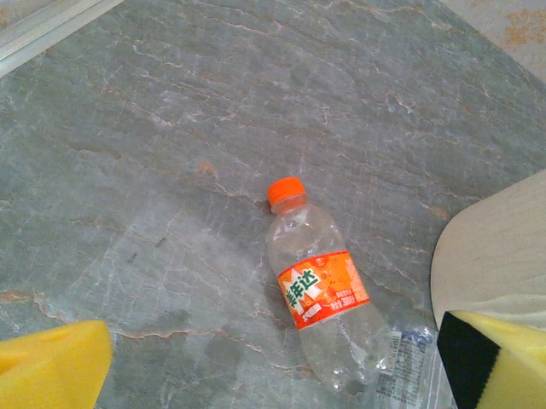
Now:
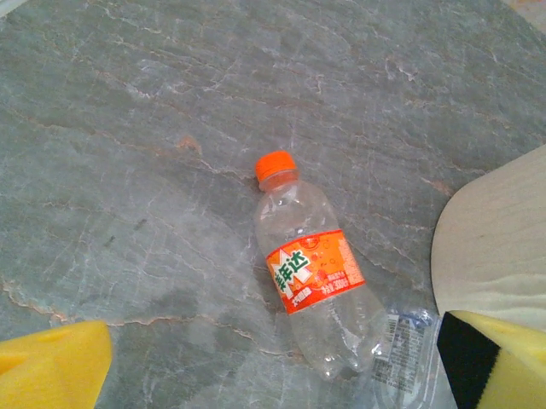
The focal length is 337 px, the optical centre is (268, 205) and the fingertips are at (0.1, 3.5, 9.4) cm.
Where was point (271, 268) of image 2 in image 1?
[282, 285]
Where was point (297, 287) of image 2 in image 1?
[307, 303]
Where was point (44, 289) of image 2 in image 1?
[71, 301]
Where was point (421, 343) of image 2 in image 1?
[423, 359]
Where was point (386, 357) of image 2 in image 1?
[390, 372]
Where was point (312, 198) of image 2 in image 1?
[321, 221]
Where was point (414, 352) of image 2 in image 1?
[416, 367]
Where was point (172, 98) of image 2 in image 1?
[192, 126]
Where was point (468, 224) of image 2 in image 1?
[465, 247]
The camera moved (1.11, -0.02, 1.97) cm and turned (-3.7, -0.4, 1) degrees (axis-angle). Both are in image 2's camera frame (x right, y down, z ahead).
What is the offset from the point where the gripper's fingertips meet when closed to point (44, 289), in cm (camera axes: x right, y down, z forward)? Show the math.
Same point in image 1: (71, 301)
Lens distortion: small
With the camera's turn undone = (71, 301) rotated by (3.7, 0.4, -1) degrees = (79, 281)
Disparity in x = 79 - 44 = 35 px
Pixels from centre = 79 - 268 = -189 px
Depth = (focal length * move right - pixels from centre * move ahead) / disparity = (337 * 1.11 - (-189) * 1.97) / 35 = (374.07 - (-372.33)) / 35 = 746.4 / 35 = 21.3 cm
Right of the camera: about -14.4 cm
Down from the camera: about 5.4 cm
Offset = (right, down, depth) - fingertips = (-14.4, 5.4, 21.3) - (0.1, 3.5, 9.4) = (-14.5, 1.9, 11.9) cm
Between the fingers? no
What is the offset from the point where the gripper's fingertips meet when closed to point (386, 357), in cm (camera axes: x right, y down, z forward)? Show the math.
Same point in image 1: (390, 372)
Lens distortion: small
With the camera's turn undone = (390, 372) rotated by (3.7, 0.4, -1) degrees = (392, 344)
Disparity in y = 344 - 357 = -13 px
Pixels from centre = 344 - 205 = 139 px
Depth = (focal length * move down - pixels from centre * move ahead) / disparity = (337 * (-0.02) - 139 * 1.97) / (-13) = (-6.74 - 273.83) / (-13) = -280.57 / (-13) = 21.6 cm
Right of the camera: about 7.6 cm
Down from the camera: about 9.9 cm
Offset = (right, down, depth) - fingertips = (7.6, 9.9, 21.6) - (0.1, 3.5, 9.4) = (7.5, 6.4, 12.2) cm
Between the fingers? no
